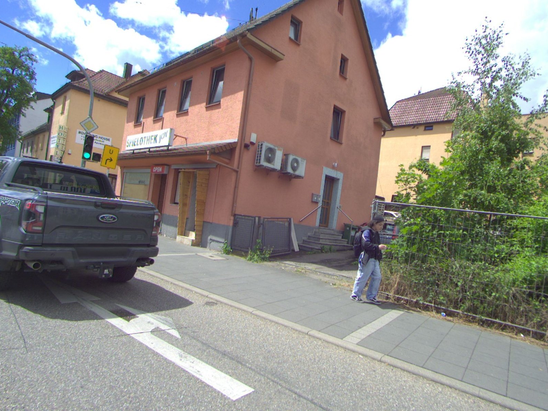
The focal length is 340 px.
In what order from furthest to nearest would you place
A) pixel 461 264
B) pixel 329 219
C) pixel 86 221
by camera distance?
pixel 329 219 → pixel 461 264 → pixel 86 221

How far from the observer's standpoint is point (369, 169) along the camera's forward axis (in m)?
16.2

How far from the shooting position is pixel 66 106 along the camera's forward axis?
87.4ft

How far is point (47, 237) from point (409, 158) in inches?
1313

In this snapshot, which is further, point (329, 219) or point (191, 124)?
point (329, 219)

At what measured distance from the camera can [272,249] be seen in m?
10.1

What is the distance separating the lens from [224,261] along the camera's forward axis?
8978mm

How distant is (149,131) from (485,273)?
14.1 m

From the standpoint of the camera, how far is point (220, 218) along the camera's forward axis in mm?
10908

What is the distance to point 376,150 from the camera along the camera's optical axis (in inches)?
652

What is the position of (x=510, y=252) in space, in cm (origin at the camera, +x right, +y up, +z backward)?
(516, -99, -716)

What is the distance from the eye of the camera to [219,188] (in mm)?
11125

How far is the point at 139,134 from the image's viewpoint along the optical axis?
1642 cm

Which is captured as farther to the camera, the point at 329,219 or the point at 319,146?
the point at 329,219

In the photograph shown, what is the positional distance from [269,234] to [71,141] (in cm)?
2163

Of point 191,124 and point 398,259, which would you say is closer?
point 398,259

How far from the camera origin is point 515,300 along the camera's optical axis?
563cm

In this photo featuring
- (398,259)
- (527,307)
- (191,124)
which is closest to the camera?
(527,307)

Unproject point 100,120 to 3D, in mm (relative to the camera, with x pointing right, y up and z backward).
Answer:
(-13761, 6516, -27580)

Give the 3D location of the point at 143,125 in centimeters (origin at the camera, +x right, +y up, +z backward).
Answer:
(-612, 359, -1625)

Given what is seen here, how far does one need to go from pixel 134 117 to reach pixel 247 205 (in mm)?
9382

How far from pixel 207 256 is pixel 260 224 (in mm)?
1808

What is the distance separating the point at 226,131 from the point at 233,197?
2.17 meters
